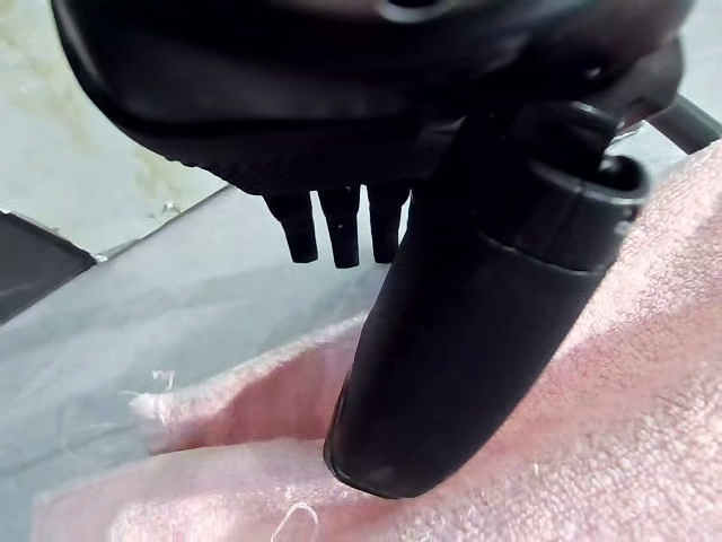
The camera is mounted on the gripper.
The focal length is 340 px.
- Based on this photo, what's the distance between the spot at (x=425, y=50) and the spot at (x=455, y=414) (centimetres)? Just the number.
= 6.2
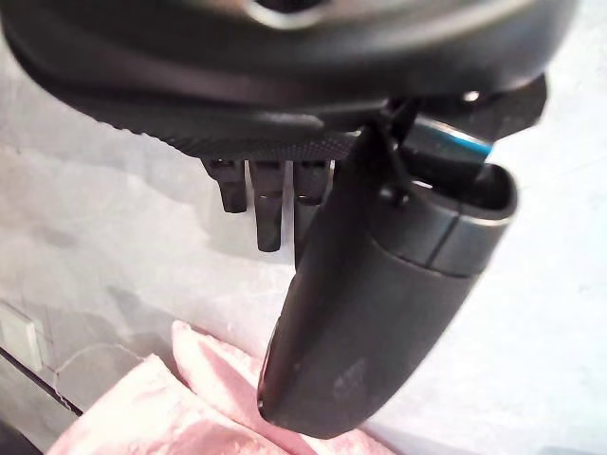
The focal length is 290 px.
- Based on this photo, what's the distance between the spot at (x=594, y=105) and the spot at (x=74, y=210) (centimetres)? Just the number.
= 36.4
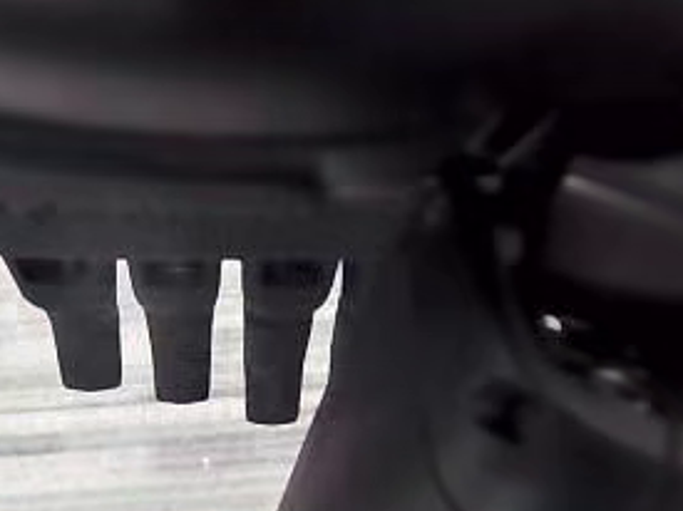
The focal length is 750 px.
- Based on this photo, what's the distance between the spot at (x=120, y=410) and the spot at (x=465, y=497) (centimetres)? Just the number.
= 60.4
